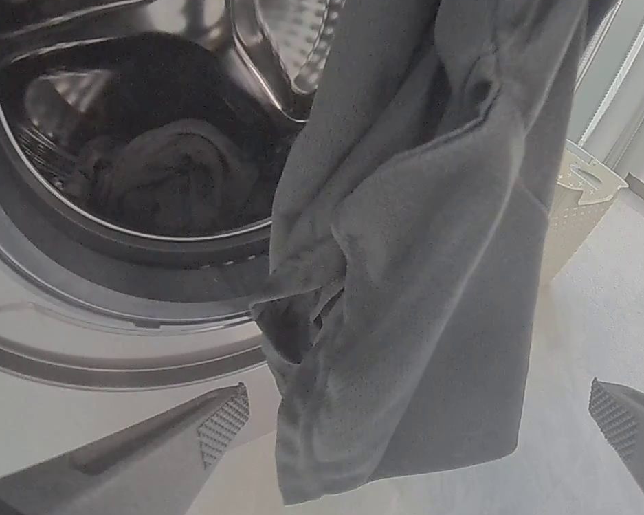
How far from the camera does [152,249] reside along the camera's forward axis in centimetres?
27.7

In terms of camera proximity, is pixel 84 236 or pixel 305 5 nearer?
pixel 84 236

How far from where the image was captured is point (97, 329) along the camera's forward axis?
0.712 feet

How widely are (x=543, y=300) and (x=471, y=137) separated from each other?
3.076ft

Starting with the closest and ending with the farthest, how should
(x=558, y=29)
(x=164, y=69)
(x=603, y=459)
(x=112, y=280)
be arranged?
(x=558, y=29), (x=112, y=280), (x=164, y=69), (x=603, y=459)

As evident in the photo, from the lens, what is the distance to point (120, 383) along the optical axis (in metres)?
0.257

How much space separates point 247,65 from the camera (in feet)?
1.383

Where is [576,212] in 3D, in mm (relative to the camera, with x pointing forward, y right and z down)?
(601, 513, -82)

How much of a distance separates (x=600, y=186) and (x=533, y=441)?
25.59 inches

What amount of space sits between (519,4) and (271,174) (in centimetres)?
36.9

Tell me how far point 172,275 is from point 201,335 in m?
0.049

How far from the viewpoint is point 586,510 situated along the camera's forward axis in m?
0.443

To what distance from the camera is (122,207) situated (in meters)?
0.304

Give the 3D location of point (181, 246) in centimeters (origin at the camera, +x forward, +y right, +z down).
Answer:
(29.7, -11.7, -0.7)

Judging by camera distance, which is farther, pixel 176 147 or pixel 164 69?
pixel 164 69

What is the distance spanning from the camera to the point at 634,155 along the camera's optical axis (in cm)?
162.6

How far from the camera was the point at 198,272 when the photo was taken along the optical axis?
28.6cm

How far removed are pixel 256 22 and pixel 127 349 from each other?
0.376 meters

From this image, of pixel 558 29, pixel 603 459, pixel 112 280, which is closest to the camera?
pixel 558 29

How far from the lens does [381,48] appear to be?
80mm

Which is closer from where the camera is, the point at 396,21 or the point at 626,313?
the point at 396,21

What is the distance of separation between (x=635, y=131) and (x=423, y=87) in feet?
7.756

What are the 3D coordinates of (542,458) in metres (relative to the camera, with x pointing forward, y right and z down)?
(0.516, 0.365, 0.375)
